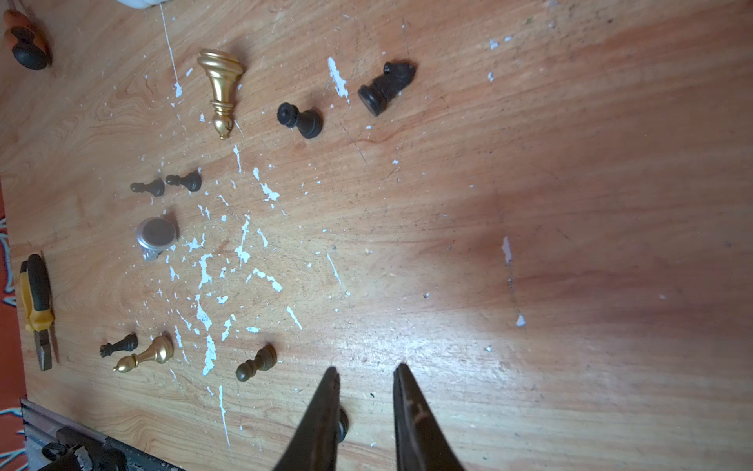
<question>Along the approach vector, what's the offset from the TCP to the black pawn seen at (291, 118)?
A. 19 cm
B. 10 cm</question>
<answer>B</answer>
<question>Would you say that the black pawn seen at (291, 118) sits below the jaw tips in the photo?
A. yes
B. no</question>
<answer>B</answer>
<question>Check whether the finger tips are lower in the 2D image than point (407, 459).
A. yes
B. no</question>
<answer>B</answer>
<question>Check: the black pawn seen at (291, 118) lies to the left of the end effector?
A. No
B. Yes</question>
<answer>B</answer>
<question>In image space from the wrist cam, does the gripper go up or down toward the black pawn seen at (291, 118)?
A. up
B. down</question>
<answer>A</answer>
